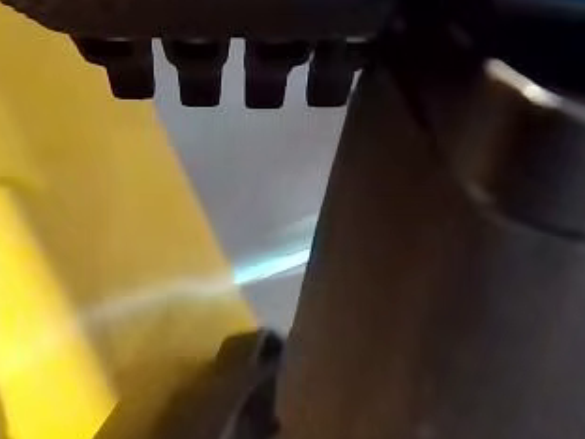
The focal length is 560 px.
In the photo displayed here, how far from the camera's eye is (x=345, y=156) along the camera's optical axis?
6.9 centimetres

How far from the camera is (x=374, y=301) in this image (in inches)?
2.52

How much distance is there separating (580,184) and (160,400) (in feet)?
0.54

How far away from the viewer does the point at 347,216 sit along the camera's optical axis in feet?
0.22

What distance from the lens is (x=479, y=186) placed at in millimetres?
52

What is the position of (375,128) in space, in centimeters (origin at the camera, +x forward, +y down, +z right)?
(6.2, -1.0, 0.9)

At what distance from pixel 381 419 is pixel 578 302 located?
0.02 meters

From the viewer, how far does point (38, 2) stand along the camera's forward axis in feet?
0.21

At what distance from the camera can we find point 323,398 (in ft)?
0.24

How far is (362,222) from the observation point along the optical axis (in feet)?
0.21

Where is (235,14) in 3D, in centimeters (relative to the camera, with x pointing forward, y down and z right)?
(6.7, -2.5, -0.7)

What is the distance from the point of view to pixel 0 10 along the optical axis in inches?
6.37

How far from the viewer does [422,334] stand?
0.06 m

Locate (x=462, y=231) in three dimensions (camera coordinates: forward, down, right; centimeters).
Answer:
(5.4, 0.1, 1.5)
